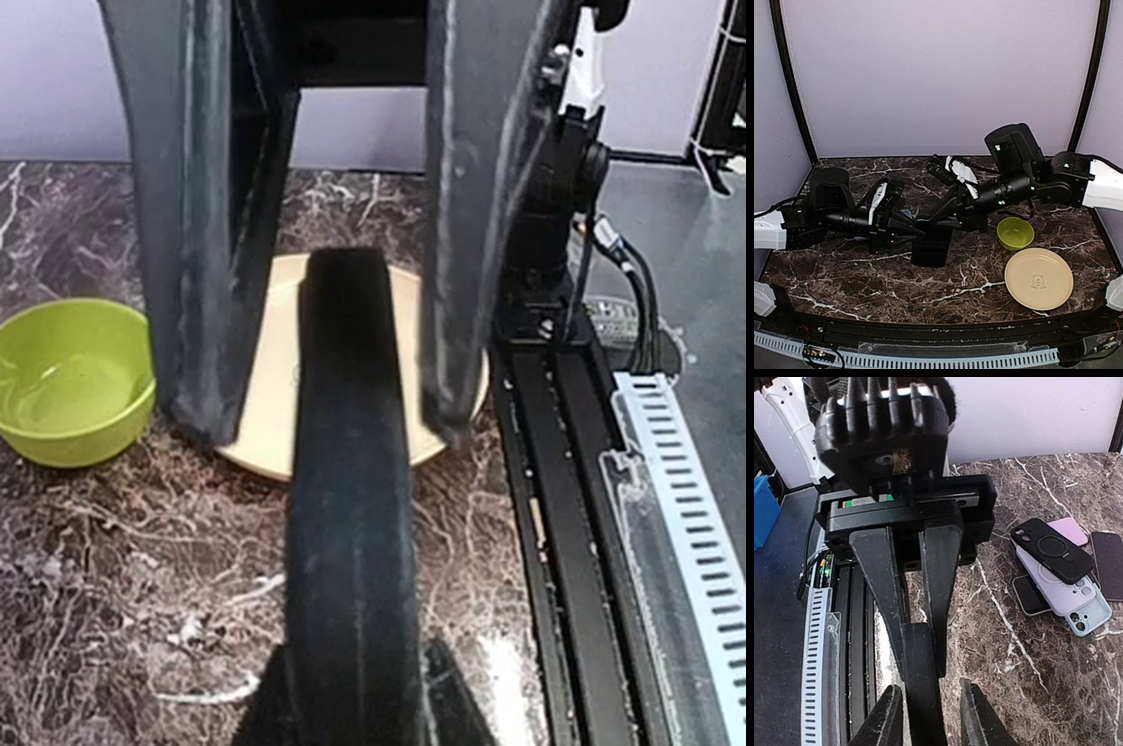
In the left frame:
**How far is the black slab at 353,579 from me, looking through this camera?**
approximately 6.3 cm

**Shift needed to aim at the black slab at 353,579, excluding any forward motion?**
0.2 cm left; 3.7 cm up

